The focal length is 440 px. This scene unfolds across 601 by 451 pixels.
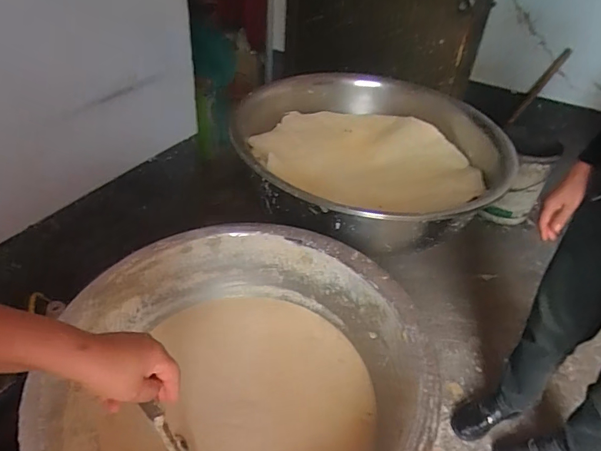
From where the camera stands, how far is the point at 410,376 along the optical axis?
633mm

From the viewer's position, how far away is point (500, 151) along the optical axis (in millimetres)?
1021

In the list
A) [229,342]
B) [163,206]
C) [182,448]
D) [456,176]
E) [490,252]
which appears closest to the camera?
[182,448]

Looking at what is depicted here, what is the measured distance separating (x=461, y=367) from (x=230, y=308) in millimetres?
890

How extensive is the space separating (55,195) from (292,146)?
2.065 ft

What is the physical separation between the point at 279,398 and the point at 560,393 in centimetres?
107.2

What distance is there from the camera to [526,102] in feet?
5.881

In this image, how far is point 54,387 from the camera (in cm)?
59.1

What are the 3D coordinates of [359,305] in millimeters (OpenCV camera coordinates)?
(105, 141, 773)

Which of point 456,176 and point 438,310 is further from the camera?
point 438,310

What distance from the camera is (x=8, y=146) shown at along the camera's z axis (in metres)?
1.011

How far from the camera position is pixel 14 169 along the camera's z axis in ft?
3.447

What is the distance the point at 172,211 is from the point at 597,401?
1204mm

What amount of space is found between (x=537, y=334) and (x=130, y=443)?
0.850 m

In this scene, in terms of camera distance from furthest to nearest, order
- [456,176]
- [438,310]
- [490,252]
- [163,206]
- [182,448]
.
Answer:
[490,252] → [438,310] → [163,206] → [456,176] → [182,448]

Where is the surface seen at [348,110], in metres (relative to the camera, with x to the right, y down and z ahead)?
(0.136, -0.325, 1.235)

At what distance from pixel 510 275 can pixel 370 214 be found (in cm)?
120.5

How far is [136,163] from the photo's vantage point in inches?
49.43

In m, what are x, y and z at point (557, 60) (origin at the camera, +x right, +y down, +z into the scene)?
(0.989, -0.633, 1.683)

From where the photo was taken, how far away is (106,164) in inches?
46.90

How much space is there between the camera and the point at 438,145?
1137mm

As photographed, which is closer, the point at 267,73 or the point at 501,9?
the point at 501,9

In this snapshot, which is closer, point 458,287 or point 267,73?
point 458,287
